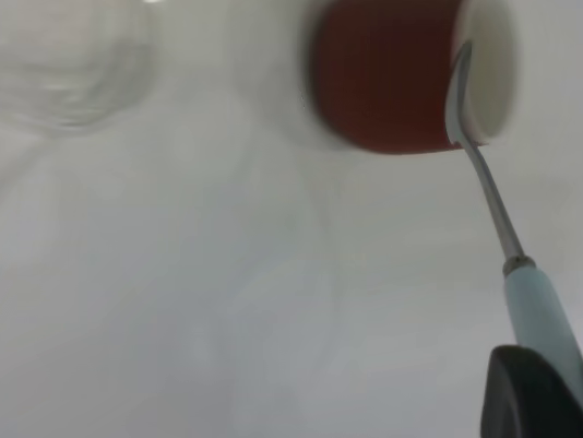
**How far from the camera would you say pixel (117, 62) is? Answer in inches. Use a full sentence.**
The camera is separated from pixel (117, 62) by 10.7 inches.

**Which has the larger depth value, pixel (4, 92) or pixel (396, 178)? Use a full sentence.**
Of pixel (4, 92) and pixel (396, 178), the more remote from the camera is pixel (396, 178).

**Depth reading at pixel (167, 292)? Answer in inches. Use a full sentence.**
Seen from the camera, pixel (167, 292) lies at a depth of 11.9 inches.

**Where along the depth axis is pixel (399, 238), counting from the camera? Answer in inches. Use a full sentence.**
The distance from the camera to pixel (399, 238) comes out to 17.9 inches.

